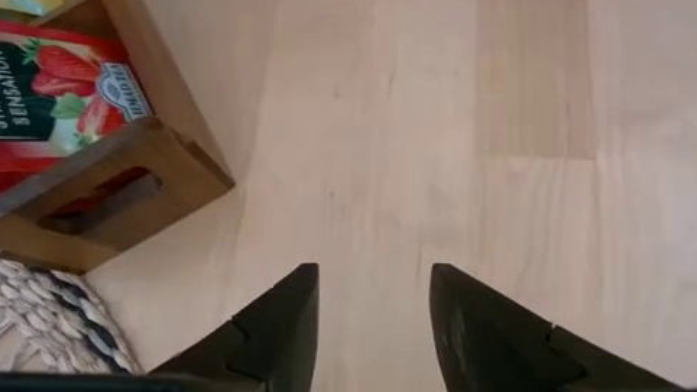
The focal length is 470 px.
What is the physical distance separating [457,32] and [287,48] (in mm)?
78

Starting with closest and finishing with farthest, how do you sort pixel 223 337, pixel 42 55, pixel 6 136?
1. pixel 223 337
2. pixel 6 136
3. pixel 42 55

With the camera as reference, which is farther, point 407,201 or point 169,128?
point 407,201

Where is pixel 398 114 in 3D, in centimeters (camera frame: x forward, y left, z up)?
(20.4, -2.1, 3.5)

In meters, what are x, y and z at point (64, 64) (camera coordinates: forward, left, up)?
(0.166, 0.104, 0.048)

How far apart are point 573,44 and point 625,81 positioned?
0.026 meters

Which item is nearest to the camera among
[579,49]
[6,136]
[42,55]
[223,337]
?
[223,337]

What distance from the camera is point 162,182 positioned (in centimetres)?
16.5

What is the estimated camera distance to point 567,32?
20.9cm

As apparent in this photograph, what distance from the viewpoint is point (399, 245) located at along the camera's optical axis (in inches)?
7.34

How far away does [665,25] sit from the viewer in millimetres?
206

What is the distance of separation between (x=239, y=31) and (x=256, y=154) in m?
0.066

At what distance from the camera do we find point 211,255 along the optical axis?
19.1 cm

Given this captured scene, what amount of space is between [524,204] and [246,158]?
0.116 meters

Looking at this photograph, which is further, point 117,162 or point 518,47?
point 518,47

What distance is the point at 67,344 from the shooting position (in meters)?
0.178

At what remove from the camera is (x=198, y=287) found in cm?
18.8

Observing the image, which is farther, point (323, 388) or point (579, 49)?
point (579, 49)

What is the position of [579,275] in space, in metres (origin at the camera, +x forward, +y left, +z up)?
(0.177, -0.085, -0.030)

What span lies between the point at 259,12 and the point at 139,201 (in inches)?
4.48

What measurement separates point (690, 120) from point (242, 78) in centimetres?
18.8

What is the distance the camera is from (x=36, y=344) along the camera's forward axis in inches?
7.04

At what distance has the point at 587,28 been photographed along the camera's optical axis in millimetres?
209
